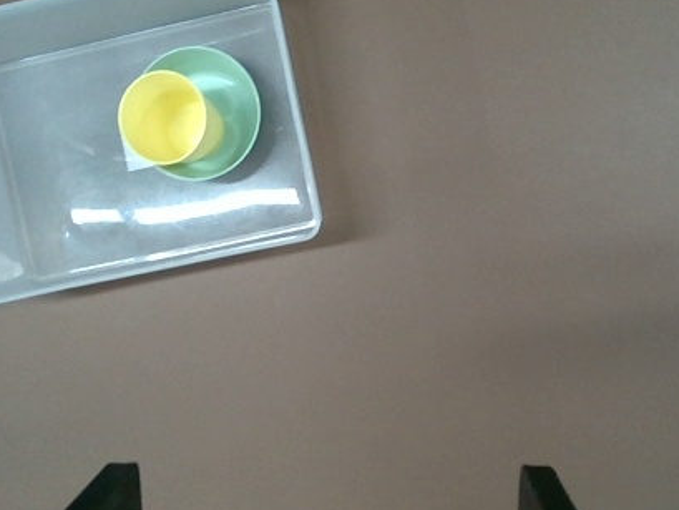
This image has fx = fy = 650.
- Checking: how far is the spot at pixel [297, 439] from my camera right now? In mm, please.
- 636 millimeters.
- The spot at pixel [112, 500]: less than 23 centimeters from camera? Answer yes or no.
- Yes.
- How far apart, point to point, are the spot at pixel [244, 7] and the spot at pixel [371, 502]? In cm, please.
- 49.6 centimeters.
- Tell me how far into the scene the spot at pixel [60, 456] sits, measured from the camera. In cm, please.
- 65.9 centimeters.
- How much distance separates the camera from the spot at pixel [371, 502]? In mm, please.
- 632 millimeters.
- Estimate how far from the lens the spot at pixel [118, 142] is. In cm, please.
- 64.0 centimeters.
